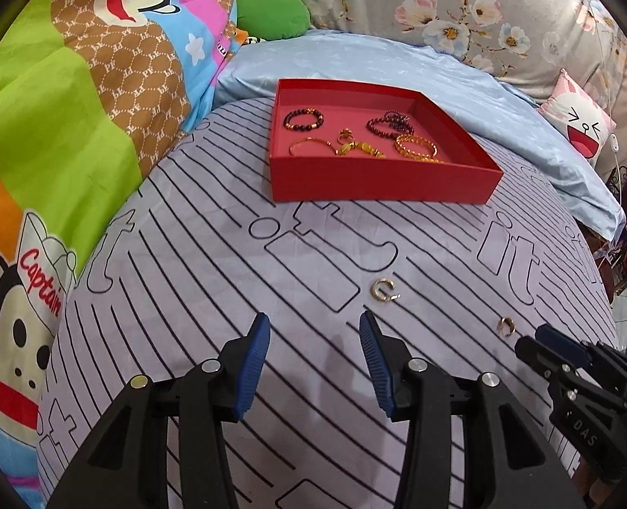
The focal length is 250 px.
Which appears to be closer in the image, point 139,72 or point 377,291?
point 377,291

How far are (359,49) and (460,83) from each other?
33.3 cm

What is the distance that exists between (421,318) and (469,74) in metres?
1.075

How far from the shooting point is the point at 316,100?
35.2cm

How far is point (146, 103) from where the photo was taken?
0.218 meters

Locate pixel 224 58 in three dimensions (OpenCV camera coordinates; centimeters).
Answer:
(-19.5, -42.6, 40.5)

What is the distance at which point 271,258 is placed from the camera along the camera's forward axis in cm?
18.9

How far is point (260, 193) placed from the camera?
0.231 m

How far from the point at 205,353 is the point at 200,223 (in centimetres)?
11.3

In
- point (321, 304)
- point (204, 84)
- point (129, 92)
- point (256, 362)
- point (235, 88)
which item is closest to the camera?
point (256, 362)

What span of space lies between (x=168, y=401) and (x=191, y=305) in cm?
10.9

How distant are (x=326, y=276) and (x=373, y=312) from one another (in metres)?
0.043

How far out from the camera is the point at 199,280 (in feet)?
0.570

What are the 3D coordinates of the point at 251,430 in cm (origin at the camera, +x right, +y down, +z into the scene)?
(-3.6, 10.4, 12.0)

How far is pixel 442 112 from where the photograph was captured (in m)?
0.293

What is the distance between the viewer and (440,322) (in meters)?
0.165

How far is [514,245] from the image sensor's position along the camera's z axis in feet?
0.698

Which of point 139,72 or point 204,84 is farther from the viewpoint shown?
point 204,84

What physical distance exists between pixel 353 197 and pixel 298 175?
0.056 metres

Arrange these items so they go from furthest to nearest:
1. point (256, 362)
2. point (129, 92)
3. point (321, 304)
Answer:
1. point (129, 92)
2. point (321, 304)
3. point (256, 362)

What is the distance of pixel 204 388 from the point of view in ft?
0.211

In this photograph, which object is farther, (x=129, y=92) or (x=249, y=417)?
(x=129, y=92)

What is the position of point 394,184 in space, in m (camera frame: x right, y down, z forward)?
(0.073, -0.063, 0.215)
